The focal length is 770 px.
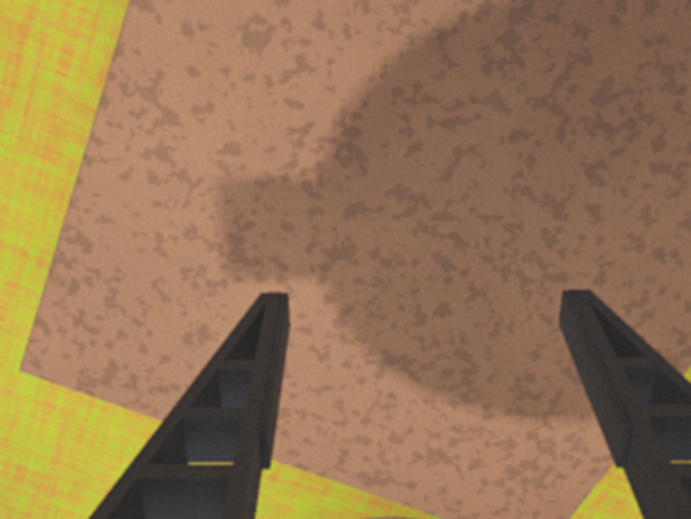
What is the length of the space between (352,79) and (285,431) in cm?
8.4

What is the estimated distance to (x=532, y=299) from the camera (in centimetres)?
16.0

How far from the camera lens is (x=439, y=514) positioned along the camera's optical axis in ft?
0.625

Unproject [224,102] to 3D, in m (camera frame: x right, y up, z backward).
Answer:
(-0.022, 0.029, -0.141)

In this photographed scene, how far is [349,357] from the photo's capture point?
0.169 meters

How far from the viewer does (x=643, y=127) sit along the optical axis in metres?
0.141

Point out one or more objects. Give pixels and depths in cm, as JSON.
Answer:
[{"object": "box", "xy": [442, 147], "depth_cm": 14.4}]

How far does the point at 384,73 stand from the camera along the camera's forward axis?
13.7 centimetres

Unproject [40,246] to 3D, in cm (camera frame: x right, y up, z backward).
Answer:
(-7.4, 0.3, -18.9)

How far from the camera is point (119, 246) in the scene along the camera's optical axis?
0.516 ft

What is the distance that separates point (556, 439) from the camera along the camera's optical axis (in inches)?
6.99

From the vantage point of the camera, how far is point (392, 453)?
182 millimetres
